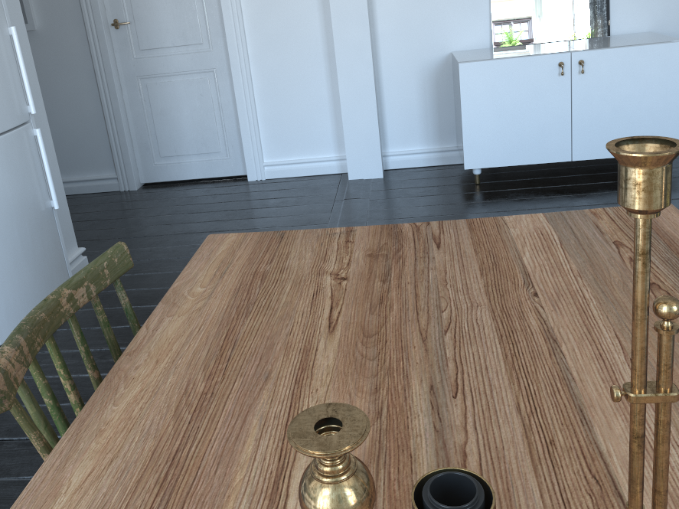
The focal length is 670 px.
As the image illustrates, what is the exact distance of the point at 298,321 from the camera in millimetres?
1136

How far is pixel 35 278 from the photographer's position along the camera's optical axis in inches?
110

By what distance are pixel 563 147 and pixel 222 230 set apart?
197cm

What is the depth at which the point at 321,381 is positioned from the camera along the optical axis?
97cm

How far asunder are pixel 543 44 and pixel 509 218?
6.72m

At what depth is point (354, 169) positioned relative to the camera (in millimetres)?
4300

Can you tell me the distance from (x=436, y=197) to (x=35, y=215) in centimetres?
210

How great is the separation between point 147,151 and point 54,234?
1770 mm

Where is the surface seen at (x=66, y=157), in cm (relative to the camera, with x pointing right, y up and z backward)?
(-190, 68, -465)

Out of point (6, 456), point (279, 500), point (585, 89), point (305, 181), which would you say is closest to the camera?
point (279, 500)

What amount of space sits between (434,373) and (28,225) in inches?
90.4

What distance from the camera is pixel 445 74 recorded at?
13.8ft

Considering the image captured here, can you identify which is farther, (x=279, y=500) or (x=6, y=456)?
(x=6, y=456)

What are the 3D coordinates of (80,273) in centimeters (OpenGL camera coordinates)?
(-45, -3, -116)

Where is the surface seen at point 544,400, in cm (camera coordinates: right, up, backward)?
(26, -18, -88)

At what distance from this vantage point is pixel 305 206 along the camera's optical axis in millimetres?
3946

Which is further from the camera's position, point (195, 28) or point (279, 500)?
point (195, 28)

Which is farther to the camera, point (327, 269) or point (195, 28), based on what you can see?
point (195, 28)

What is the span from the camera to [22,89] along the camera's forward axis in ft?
9.08

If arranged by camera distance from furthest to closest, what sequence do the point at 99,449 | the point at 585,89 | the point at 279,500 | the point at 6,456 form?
the point at 585,89
the point at 6,456
the point at 99,449
the point at 279,500

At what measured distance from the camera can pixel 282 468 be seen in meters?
0.81

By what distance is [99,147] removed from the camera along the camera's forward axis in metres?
4.60

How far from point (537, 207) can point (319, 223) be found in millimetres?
1153
